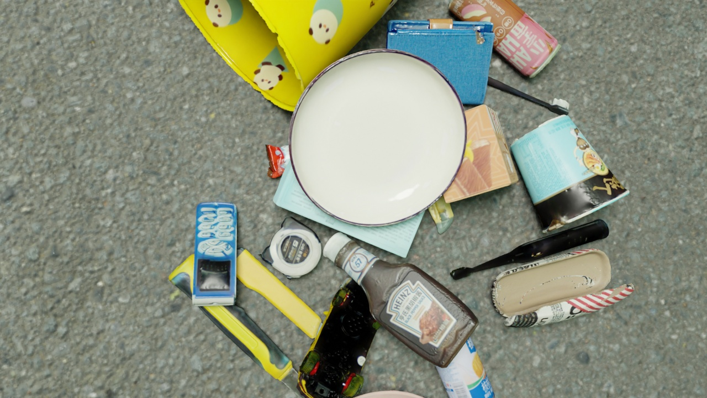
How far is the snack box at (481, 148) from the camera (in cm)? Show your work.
Edges: (466, 110), (493, 190)
True size parallel to the image plane ≈ 10.2 cm
Size in the image = √((493 - 466)² + (190 - 110)²) = 84 px
Focal length ≈ 510 px
Distance = focal length · true size / size in the image = 510 · 10.2 / 84 = 61.9 cm
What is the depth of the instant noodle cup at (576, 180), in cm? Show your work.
Edges: (543, 123), (587, 215)
True size parallel to the image plane ≈ 12.7 cm
Size in the image = √((587 - 543)² + (215 - 123)²) = 102 px
Distance = focal length · true size / size in the image = 510 · 12.7 / 102 = 63.5 cm
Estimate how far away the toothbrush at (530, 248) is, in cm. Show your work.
Edges: (452, 277), (608, 227)
True size parallel to the image plane ≈ 21.1 cm
Size in the image = √((608 - 452)² + (277 - 227)²) = 164 px
Distance = focal length · true size / size in the image = 510 · 21.1 / 164 = 65.6 cm
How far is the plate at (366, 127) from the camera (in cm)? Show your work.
Edges: (375, 49), (375, 226)
True size parallel to the image plane ≈ 19.2 cm
Size in the image = 226 - 49 = 177 px
Distance = focal length · true size / size in the image = 510 · 19.2 / 177 = 55.3 cm
